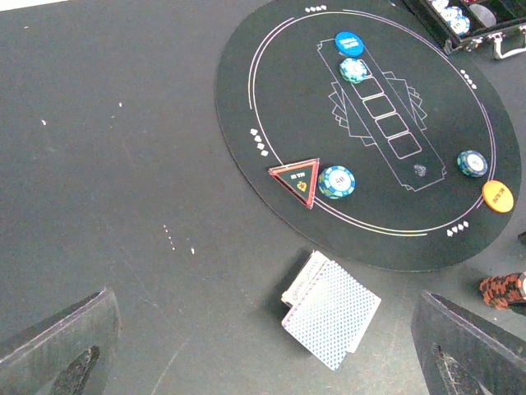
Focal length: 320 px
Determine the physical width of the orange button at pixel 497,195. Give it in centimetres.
My estimate is 5.0 cm.
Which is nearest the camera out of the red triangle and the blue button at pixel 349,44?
It's the red triangle.
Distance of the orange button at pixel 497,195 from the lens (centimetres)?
It's 46.0 cm away.
